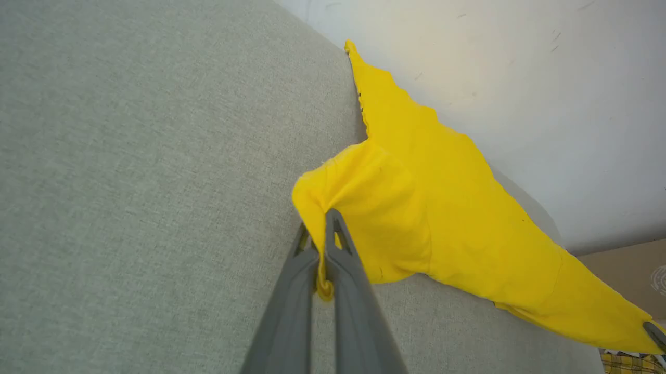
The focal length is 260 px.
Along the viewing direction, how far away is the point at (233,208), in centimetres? It's about 18.9 centimetres away.
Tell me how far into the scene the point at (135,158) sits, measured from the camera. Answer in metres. About 0.170 metres.
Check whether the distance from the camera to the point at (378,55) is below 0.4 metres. no
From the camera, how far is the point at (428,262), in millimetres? Somewhere near 232 millimetres.
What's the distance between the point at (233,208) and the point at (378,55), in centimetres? roughly 47.4 centimetres
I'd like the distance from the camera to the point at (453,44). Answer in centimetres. Roughly 48.9 centimetres.
